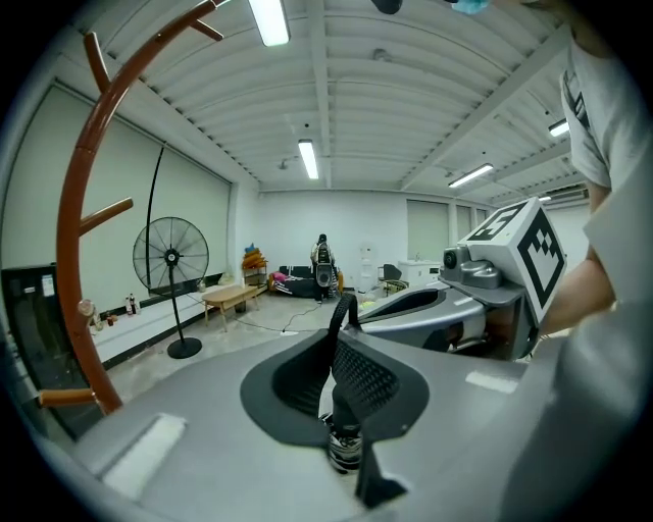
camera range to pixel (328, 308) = 8.8 feet
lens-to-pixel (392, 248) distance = 12.2 feet
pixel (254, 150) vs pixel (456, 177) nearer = Pixel (254, 150)
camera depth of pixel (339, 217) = 12.2 feet
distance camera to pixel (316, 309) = 8.7 feet
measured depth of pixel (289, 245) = 12.4 feet
